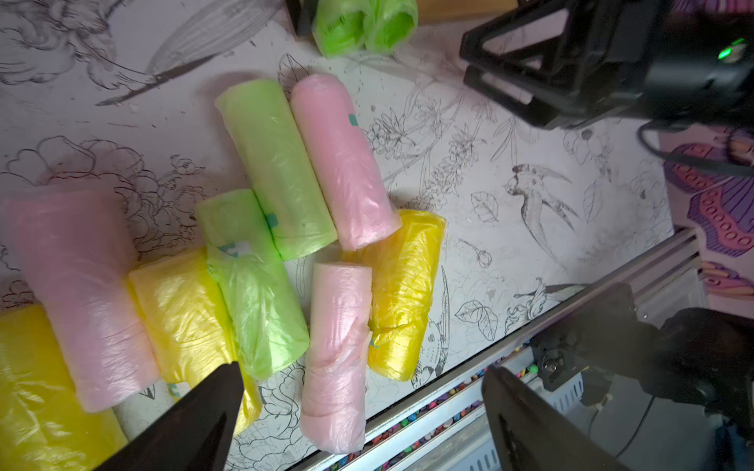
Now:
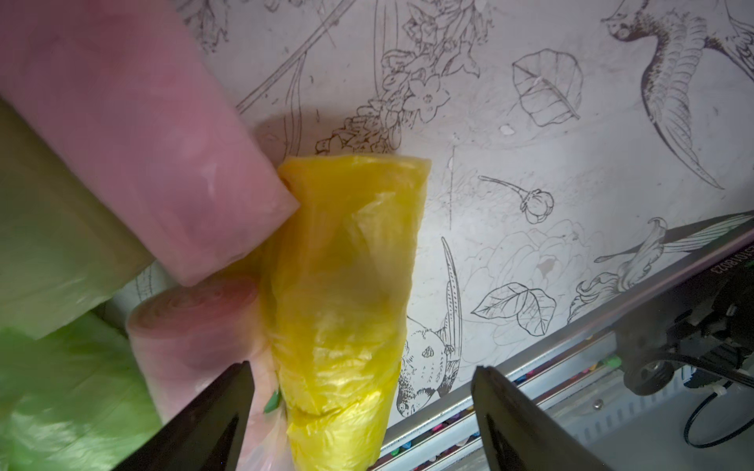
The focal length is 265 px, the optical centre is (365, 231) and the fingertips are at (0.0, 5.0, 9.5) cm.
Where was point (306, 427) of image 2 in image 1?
[386, 335]
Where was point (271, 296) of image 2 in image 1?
[380, 265]
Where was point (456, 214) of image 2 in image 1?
[448, 255]
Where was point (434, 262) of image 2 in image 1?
[438, 279]
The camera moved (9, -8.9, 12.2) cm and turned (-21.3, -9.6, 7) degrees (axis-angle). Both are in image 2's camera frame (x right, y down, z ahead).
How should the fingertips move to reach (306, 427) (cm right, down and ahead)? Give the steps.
Match in image 1: (386, 335)
Lens distortion: small
Corrected for the turn = (386, 335) rotated by (21.3, 9.6, -7) degrees = (435, 227)
Disparity in y = 227 - 427 = -200 px
Pixels from centre = 227 - 231 = -4 px
Depth = (focal length * move down - pixels from centre * move ahead) / disparity = (265 * (-8.9) - (-4) * 12.2) / (-200) = (-2358.5 - (-48.8)) / (-200) = -2309.7 / (-200) = 11.5 cm
Right of the camera ≈ -2.5 cm
Down from the camera ≈ 8.0 cm
Offset = (right, down, depth) - fingertips = (-2.5, 8.0, 11.5) - (0.0, 5.0, 9.5) = (-2.5, 3.0, 2.0) cm
Is that point where the fingertips would close? no
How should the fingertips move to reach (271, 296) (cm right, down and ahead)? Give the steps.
Match in image 1: (380, 265)
Lens distortion: small
Corrected for the turn = (380, 265) rotated by (21.3, 9.6, -7) degrees = (425, 159)
Disparity in x = 425 - 271 = 154 px
Pixels from centre = 425 - 365 = 60 px
Depth = (focal length * move right - pixels from centre * move ahead) / disparity = (265 * 9 - 60 * 12.2) / 154 = (2385 - 732) / 154 = 1653 / 154 = 10.7 cm
Right of the camera = (x - centre x) * depth / focal length = (271 - 365) * 10.7 / 265 = -3.8 cm
Down from the camera = (y - centre y) * depth / focal length = (296 - 231) * 10.7 / 265 = 2.6 cm
Offset = (right, down, depth) - fingertips = (-3.8, 2.6, 10.7) - (0.0, 5.0, 9.5) = (-3.8, -2.4, 1.2) cm
Is that point where the fingertips would close? no
